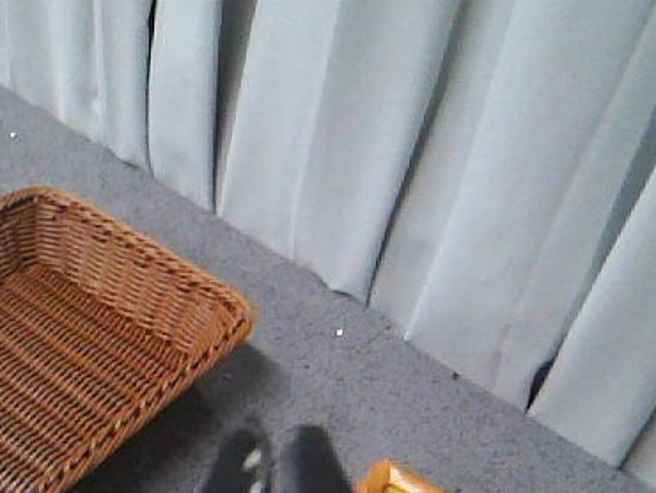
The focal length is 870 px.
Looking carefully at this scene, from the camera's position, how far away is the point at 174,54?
751 mm

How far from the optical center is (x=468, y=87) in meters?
0.651

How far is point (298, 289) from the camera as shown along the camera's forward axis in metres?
0.768

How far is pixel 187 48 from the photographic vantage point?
29.08 inches

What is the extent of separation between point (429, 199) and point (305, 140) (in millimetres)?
112

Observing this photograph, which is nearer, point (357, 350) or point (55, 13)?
point (357, 350)

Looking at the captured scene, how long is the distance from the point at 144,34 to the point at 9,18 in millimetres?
200

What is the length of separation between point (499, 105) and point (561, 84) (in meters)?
0.043

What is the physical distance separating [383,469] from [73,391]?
0.226 m

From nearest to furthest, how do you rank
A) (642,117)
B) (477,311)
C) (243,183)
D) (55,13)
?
(642,117) < (477,311) < (243,183) < (55,13)

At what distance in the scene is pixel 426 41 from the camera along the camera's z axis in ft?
2.082

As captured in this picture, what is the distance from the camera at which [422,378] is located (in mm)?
711

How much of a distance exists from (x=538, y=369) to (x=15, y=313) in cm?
40.3

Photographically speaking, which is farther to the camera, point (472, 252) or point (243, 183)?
point (243, 183)

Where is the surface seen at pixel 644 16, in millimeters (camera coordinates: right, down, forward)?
(184, -134, 526)

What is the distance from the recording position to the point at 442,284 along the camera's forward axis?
2.231ft

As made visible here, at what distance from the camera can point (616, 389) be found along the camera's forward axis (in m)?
0.644

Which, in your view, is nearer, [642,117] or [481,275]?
[642,117]

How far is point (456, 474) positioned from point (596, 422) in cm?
11.7

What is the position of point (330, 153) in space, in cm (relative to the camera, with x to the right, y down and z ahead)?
(0.2, -7.5, 70.4)

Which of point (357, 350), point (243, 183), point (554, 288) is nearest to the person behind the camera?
point (554, 288)

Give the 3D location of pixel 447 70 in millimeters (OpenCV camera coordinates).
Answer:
(89, -132, 660)

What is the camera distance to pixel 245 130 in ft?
2.468
